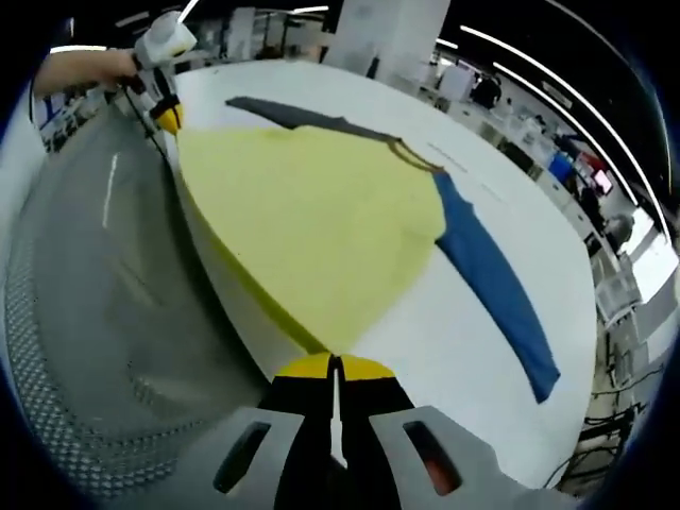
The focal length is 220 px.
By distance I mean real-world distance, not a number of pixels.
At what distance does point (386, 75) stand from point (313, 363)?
10.219 ft

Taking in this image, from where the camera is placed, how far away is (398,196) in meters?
0.315

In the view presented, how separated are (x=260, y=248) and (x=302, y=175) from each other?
0.451 feet

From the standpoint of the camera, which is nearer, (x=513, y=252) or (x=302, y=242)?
(x=302, y=242)

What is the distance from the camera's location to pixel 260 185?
0.266m

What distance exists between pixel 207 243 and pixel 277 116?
0.372 meters

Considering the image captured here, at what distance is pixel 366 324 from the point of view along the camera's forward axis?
0.194 meters

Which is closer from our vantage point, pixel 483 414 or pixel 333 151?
pixel 483 414

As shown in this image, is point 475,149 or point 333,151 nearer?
point 333,151

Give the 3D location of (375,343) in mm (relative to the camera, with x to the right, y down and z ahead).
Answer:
(35, 77, 186)

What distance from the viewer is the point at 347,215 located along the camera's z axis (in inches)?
10.42

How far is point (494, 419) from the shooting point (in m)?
0.147

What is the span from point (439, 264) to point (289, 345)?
0.195 m

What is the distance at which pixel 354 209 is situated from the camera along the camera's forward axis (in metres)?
0.274

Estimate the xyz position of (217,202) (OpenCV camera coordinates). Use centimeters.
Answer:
(-13.9, -6.3, 23.3)

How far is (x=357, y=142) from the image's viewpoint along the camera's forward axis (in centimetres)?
39.8

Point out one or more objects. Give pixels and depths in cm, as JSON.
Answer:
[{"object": "blue sleeve", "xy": [494, 288], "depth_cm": 25.0}]

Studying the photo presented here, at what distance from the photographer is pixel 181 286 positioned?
183 millimetres
